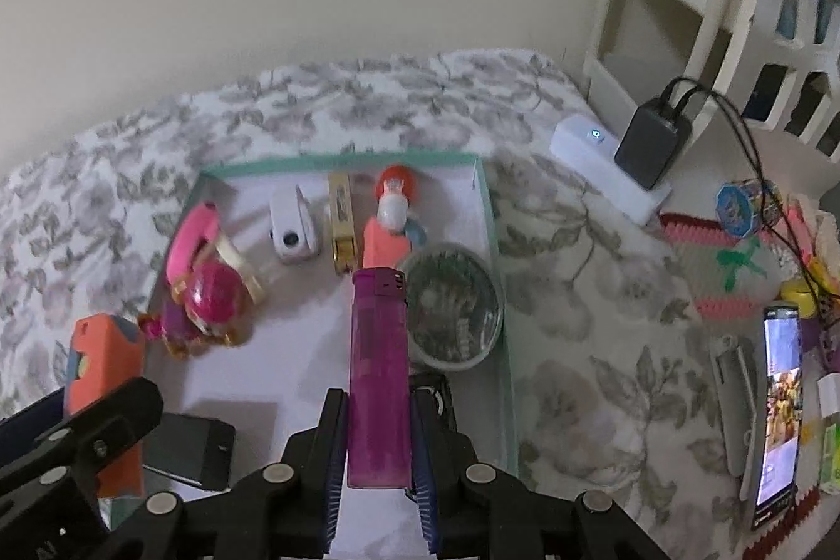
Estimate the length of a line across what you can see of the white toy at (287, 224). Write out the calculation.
Physical span ≈ 2.7 cm
Edge pixels: (270, 230), (310, 217)
Span in pixels = sqrt((310 - 270)^2 + (230 - 217)^2) = 42 px
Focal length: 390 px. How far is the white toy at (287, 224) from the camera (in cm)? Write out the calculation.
Depth = focal length * physical span / span in pixels = 390 * 2.7 / 42 = 25.1 cm
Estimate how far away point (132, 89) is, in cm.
41.6
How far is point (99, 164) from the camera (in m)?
0.38
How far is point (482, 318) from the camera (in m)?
0.21
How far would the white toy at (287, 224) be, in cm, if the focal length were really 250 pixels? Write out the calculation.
Depth = focal length * physical span / span in pixels = 250 * 2.7 / 42 = 16.1 cm
